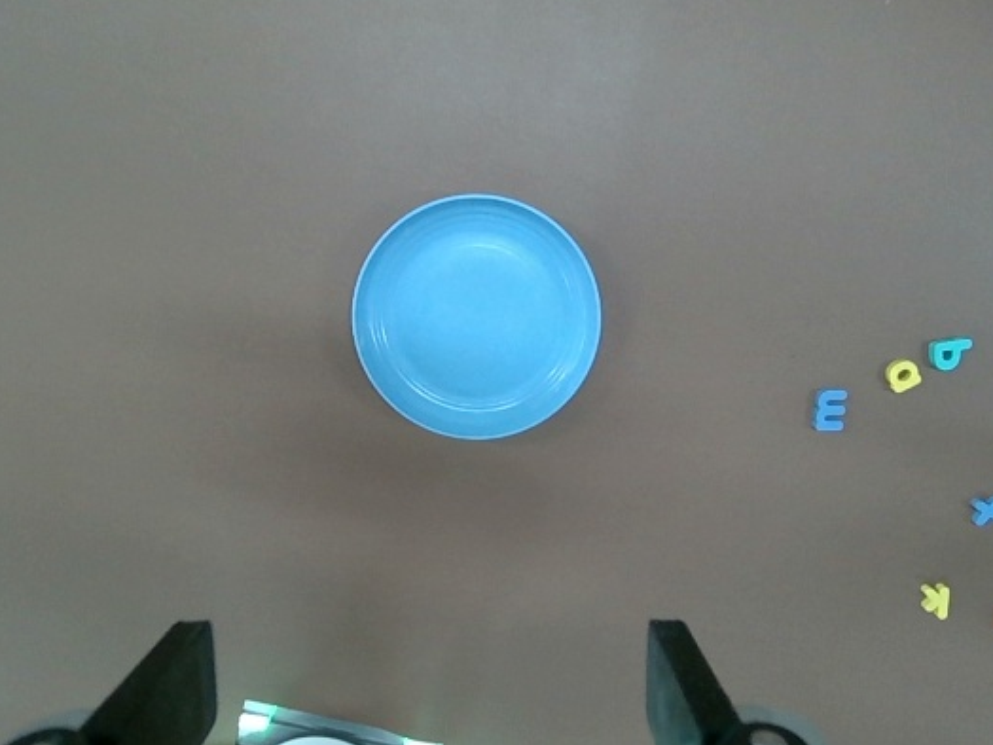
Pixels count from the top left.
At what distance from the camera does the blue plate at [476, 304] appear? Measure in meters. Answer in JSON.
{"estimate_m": 0.597}
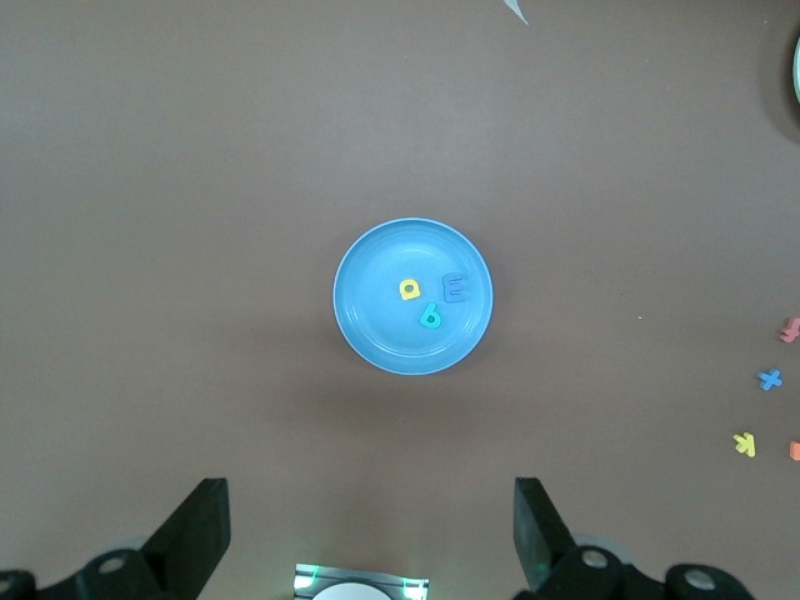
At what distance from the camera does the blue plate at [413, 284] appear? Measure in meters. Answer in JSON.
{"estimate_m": 0.613}
